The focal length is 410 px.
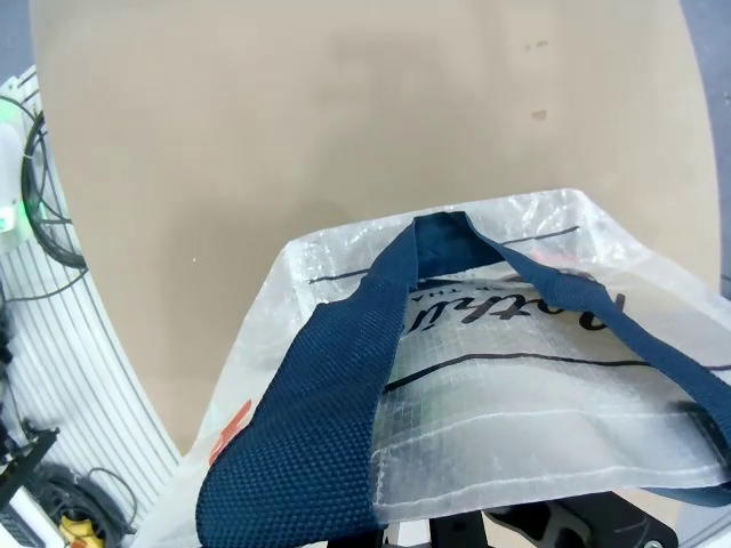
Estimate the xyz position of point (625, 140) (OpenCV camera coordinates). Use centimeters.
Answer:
(22.2, -12.1, 28.9)

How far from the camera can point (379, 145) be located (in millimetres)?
292

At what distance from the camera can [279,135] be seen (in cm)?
28.8

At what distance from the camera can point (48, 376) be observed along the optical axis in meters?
0.515

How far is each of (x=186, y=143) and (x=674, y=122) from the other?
16.71 inches

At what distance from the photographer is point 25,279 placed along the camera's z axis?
466 mm

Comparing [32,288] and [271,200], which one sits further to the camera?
[32,288]

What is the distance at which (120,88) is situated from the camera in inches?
10.50

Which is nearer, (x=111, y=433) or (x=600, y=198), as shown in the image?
(x=600, y=198)

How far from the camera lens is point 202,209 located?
0.997 feet

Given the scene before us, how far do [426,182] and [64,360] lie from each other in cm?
58.4

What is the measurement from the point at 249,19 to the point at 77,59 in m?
0.162

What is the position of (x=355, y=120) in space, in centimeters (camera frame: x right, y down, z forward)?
(-0.8, -11.9, 28.6)

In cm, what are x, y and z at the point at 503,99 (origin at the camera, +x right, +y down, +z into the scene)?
(10.5, -14.0, 28.1)

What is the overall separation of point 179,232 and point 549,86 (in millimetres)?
320

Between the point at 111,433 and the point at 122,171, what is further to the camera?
the point at 111,433

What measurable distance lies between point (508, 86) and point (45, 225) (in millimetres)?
582

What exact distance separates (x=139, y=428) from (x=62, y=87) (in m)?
0.495

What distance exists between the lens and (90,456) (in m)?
0.567

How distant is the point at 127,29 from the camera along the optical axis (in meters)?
0.250

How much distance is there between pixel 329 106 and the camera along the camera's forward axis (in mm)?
282
